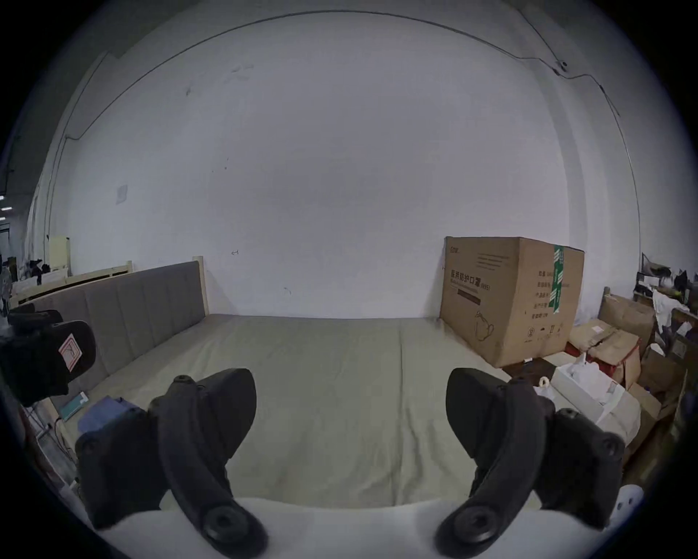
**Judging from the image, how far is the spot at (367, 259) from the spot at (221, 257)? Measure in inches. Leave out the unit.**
34.9

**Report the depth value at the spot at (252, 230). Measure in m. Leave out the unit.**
1.085

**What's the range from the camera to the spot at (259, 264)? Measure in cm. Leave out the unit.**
112.2

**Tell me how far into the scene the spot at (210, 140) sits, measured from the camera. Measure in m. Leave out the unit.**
0.960

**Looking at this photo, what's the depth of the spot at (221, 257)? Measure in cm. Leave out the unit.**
110.9

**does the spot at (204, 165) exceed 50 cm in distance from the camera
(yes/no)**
yes

